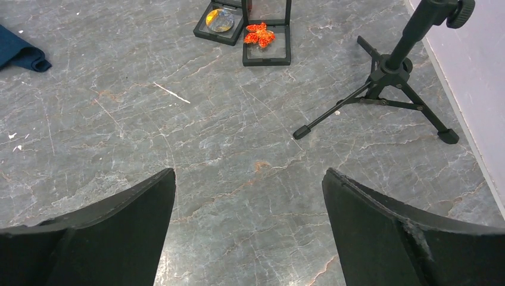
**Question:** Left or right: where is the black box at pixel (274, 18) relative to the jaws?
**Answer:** right

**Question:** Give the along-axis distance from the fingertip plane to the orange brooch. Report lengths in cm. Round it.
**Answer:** ~28cm

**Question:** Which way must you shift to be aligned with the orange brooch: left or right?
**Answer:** right

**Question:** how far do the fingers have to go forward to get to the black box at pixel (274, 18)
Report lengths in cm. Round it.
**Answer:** ~33cm

